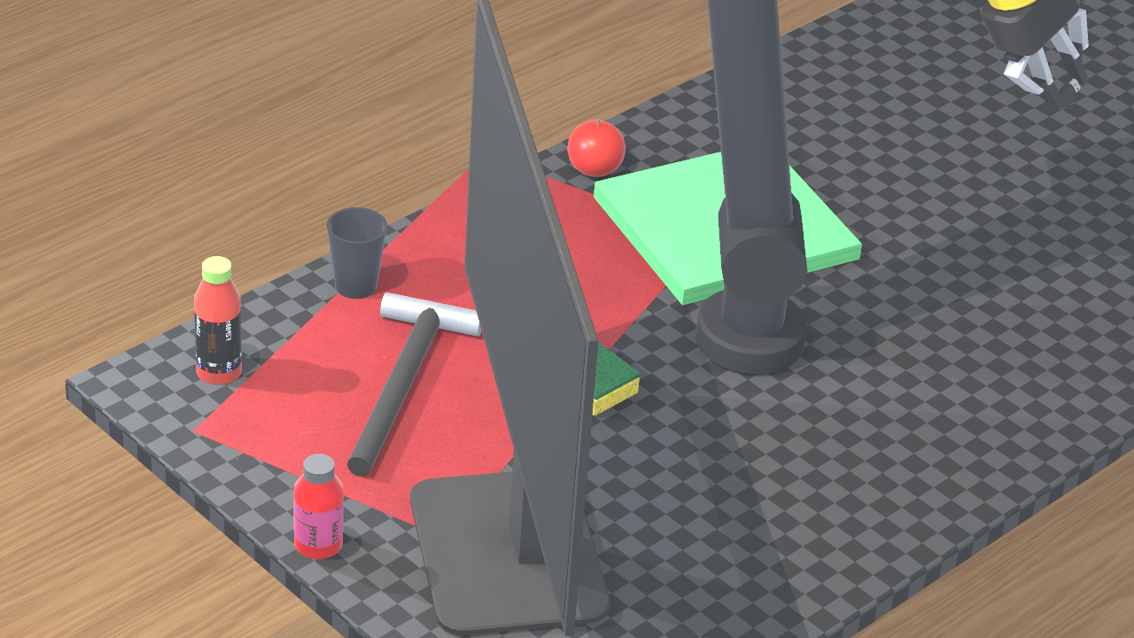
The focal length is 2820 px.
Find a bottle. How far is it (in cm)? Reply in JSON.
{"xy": [318, 509], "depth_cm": 272.5}
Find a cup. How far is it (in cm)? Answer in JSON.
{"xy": [356, 250], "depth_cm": 304.3}
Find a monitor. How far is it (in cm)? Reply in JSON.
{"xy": [533, 386], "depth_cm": 254.8}
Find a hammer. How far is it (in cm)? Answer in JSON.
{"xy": [406, 366], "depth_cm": 296.8}
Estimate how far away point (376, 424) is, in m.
2.89
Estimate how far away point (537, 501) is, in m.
2.57
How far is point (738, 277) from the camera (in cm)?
295.9
